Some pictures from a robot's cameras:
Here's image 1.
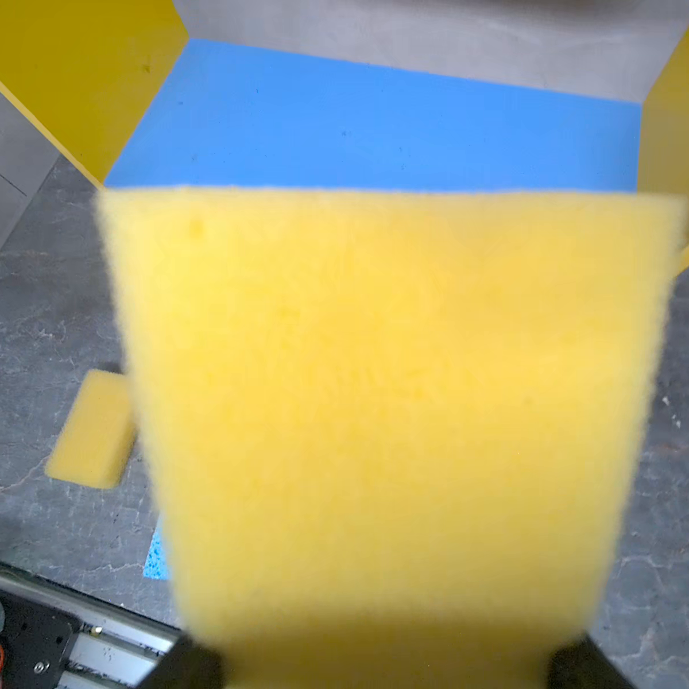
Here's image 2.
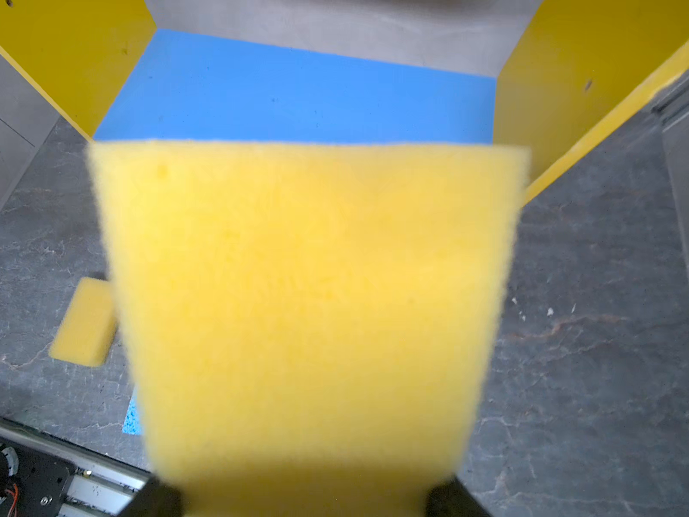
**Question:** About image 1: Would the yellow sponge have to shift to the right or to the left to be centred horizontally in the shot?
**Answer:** Right.

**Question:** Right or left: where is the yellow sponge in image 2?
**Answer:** Left.

